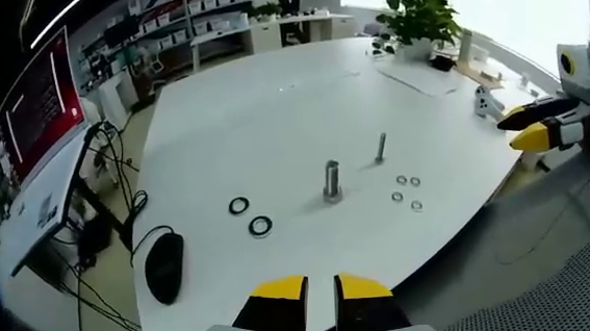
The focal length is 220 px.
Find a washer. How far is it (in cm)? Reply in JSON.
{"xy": [260, 219], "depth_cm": 31.7}
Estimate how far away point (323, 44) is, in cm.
107.6
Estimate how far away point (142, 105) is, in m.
2.767
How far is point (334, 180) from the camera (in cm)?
30.8
